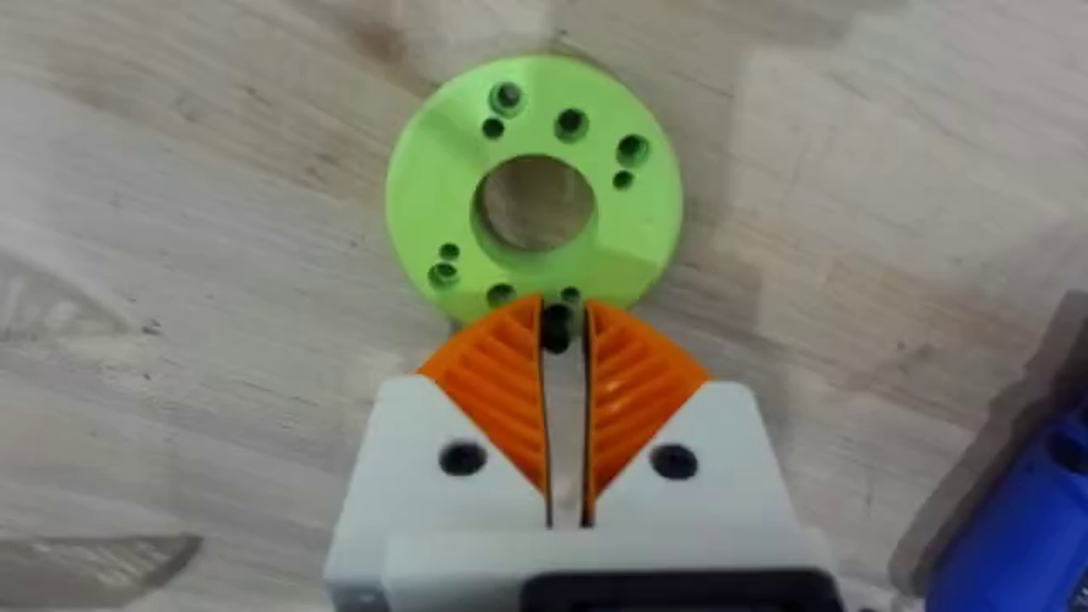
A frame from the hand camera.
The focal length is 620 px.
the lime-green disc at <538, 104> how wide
84 millimetres
